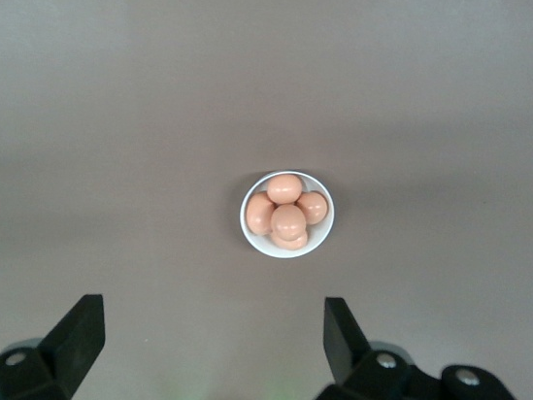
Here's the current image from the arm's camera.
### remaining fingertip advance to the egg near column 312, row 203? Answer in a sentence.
Along the gripper's pointing direction, the egg near column 312, row 203 lies ahead of the fingertips by 30.5 cm.

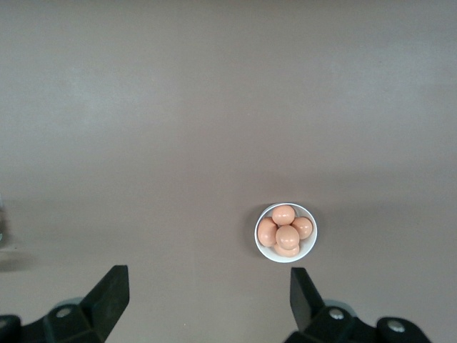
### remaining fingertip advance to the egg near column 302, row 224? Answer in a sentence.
Along the gripper's pointing direction, the egg near column 302, row 224 lies ahead of the fingertips by 34.2 cm.

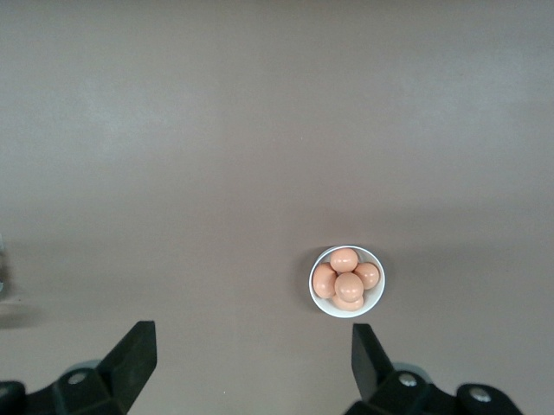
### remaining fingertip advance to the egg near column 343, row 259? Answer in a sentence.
Along the gripper's pointing direction, the egg near column 343, row 259 lies ahead of the fingertips by 33.9 cm.

